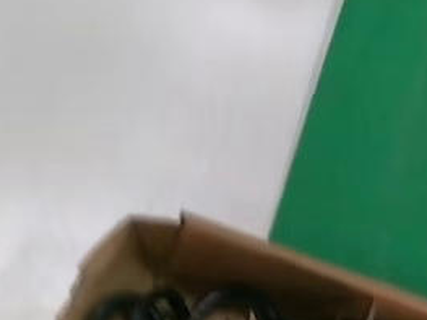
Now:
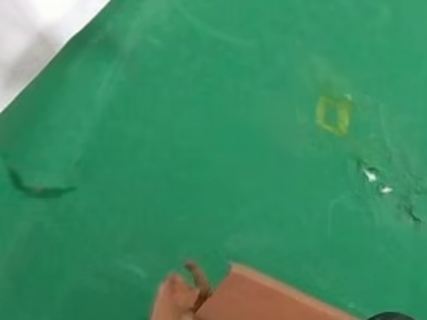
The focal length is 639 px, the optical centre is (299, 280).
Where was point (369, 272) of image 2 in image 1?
out of view
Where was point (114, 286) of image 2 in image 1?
out of view
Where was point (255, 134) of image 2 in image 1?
out of view
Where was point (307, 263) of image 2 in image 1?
out of view
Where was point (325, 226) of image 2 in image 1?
out of view
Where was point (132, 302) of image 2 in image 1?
out of view
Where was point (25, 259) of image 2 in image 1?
out of view
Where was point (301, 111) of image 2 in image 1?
out of view
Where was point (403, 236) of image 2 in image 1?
out of view
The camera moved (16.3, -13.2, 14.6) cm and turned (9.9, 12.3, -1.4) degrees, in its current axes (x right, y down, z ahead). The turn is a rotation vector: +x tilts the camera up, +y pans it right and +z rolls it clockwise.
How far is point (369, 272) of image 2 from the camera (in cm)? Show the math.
Same point in image 1: out of view, so can't triangulate
Depth ≈ 47.4 cm
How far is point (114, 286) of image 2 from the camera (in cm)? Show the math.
Same point in image 1: out of view, so can't triangulate
Depth ≈ 36.4 cm
